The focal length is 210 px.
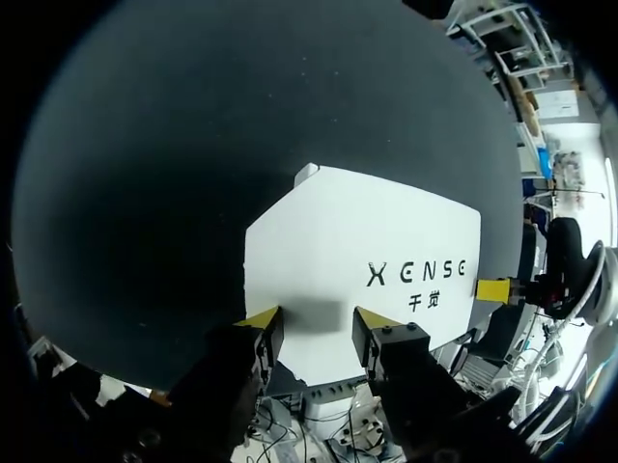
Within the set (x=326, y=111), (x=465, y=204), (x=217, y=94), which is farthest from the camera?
(x=465, y=204)

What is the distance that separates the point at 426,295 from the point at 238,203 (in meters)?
0.17

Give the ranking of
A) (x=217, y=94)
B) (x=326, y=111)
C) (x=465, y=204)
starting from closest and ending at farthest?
(x=217, y=94), (x=326, y=111), (x=465, y=204)

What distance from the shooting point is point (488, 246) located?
0.27 m

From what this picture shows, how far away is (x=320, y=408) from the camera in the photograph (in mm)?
703

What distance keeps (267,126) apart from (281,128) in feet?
0.03

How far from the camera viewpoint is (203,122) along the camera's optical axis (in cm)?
11.5

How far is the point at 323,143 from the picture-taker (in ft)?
0.49

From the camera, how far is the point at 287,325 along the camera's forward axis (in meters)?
0.12

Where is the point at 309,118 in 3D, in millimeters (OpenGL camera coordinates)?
(-7, 97, -143)

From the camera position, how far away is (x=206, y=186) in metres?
0.12

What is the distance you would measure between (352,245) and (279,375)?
0.447 feet

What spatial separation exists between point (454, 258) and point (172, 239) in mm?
236

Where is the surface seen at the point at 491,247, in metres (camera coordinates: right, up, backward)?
(0.322, -0.016, -0.274)

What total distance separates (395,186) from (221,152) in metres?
0.12

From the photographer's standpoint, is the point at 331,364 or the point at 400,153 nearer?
the point at 331,364

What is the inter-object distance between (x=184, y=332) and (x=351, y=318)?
12.8 cm

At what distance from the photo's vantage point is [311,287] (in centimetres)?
11.6

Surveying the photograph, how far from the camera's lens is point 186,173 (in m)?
0.12

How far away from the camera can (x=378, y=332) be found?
0.08m

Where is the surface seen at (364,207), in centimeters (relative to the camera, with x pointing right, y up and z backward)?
(2.9, 1.9, -12.5)

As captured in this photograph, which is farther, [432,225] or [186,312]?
[432,225]

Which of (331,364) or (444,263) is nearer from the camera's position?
(331,364)
